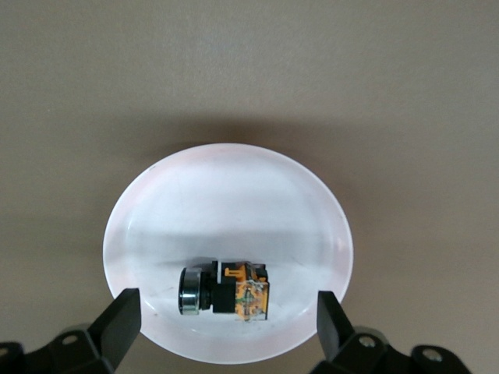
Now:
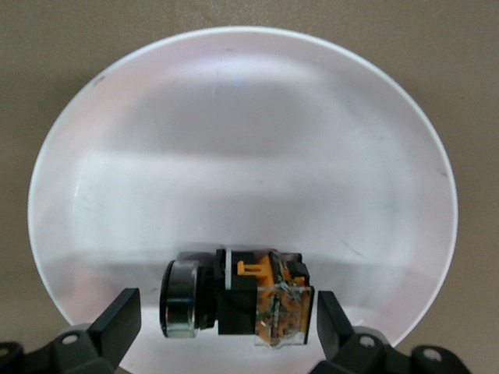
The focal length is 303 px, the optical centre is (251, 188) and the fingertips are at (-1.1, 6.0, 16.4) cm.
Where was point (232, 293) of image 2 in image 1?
[221, 286]
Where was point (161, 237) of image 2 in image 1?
[178, 253]
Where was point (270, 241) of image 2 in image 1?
[245, 257]
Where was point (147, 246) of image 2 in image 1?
[169, 259]
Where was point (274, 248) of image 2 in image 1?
[248, 260]
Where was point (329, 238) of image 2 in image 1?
[283, 255]
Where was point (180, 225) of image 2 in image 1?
[190, 246]
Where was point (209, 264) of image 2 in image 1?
[207, 270]
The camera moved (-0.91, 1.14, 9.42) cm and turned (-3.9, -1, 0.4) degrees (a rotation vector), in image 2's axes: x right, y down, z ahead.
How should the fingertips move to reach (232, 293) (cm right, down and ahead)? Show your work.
In image 1: (221, 286)
Lens distortion: small
With the camera's turn undone = (221, 286) rotated by (3.9, 1, -0.4) degrees = (227, 264)
Parallax in y = 264 − 293 = -29 px
Pixels from centre = 264 − 188 = 76 px
Depth = (focal length × move down − pixels from centre × move ahead) ÷ parallax = (303 × 1.14 − 76 × 9.42) ÷ (-29) = (345.42 − 715.92) ÷ (-29) = -370.5 ÷ (-29) = 12.8 cm
Right of the camera = (x − centre x) × depth ÷ focal length = (232 − 251) × 12.8 ÷ 303 = -0.8 cm
Down from the camera = (y − centre y) × depth ÷ focal length = (293 − 188) × 12.8 ÷ 303 = 4.4 cm
From the fingertips = (right, down, depth) − fingertips = (-0.8, 4.4, 12.8) − (-1.1, 6.0, 16.4) = (0.3, -1.6, -3.6) cm
Between the fingers? no
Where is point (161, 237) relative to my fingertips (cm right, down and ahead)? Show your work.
In image 1: (178, 253)
Lens distortion: small
With the camera's turn undone = (178, 253) rotated by (3.9, 1, -0.4) degrees = (185, 232)
Parallax in x = 185 − 161 = 24 px
Pixels from centre = 185 − 251 = -66 px
Depth = (focal length × move right − pixels from centre × move ahead) ÷ parallax = (303 × (-0.91) − (-66) × 9.42) ÷ 24 = (-275.73 − (-621.72)) ÷ 24 = 345.99 ÷ 24 = 14.4 cm
Right of the camera = (x − centre x) × depth ÷ focal length = (161 − 251) × 14.4 ÷ 303 = -4.3 cm
Down from the camera = (y − centre y) × depth ÷ focal length = (237 − 188) × 14.4 ÷ 303 = 2.3 cm
From the fingertips = (right, down, depth) − fingertips = (-4.3, 2.3, 14.4) − (-1.1, 6.0, 16.4) = (-3.2, -3.7, -2.0) cm
Between the fingers? no
